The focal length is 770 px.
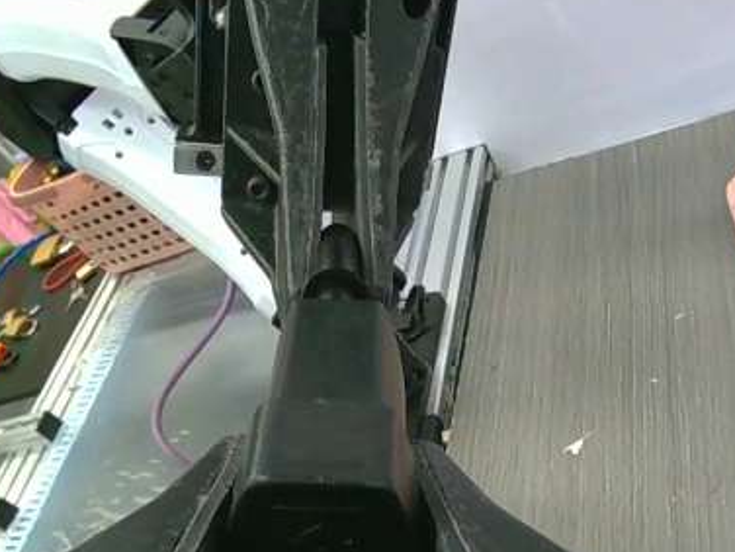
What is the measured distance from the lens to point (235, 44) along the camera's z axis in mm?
206

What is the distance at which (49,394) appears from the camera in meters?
0.954

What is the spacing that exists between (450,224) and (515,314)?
154 mm

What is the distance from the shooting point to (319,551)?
0.313ft

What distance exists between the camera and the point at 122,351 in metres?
0.933

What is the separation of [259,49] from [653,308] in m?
0.459

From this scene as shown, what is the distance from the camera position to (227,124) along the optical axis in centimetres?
21.6

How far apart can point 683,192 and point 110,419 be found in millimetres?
621

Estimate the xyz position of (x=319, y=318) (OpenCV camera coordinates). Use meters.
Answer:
(-0.008, 0.007, 0.131)

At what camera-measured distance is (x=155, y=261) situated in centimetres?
104.3

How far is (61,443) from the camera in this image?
0.860 meters

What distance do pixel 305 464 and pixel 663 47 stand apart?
0.706 meters

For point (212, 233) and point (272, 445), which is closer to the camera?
point (272, 445)

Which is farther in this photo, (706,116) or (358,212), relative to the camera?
(706,116)

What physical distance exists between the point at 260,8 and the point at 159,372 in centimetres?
72.5

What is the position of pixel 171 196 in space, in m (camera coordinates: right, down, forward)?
(-0.137, -0.054, 0.537)

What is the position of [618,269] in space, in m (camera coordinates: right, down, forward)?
(0.197, -0.004, 0.614)

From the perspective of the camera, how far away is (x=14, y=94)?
507 mm

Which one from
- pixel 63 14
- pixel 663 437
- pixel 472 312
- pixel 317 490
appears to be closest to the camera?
pixel 317 490

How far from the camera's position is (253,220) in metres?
0.217

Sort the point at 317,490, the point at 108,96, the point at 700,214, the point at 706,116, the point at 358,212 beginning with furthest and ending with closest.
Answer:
the point at 706,116
the point at 700,214
the point at 108,96
the point at 358,212
the point at 317,490

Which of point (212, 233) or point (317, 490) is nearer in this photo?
point (317, 490)

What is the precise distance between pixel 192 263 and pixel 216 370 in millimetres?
237
